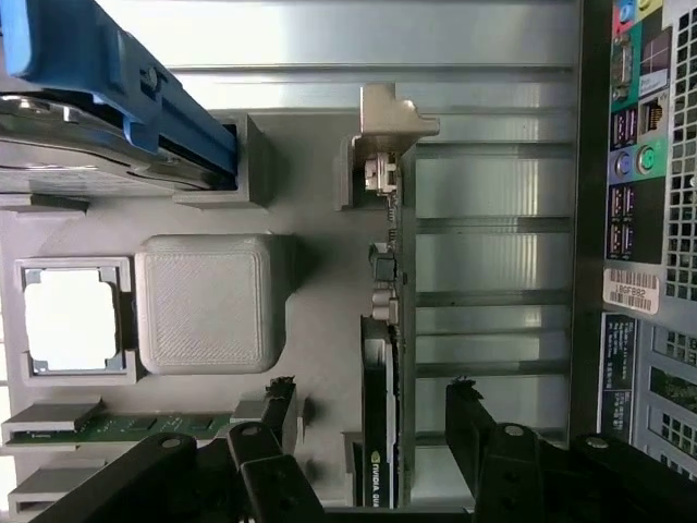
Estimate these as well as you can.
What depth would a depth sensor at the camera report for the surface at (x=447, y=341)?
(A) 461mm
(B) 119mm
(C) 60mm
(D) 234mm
D
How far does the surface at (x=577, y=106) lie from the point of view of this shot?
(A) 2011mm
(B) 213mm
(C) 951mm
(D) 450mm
B
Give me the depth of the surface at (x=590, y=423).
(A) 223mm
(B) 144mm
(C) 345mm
A
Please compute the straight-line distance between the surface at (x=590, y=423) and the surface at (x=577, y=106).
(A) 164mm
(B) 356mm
A
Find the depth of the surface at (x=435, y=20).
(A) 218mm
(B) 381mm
A
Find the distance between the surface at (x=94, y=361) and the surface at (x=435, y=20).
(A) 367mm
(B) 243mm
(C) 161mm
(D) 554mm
B
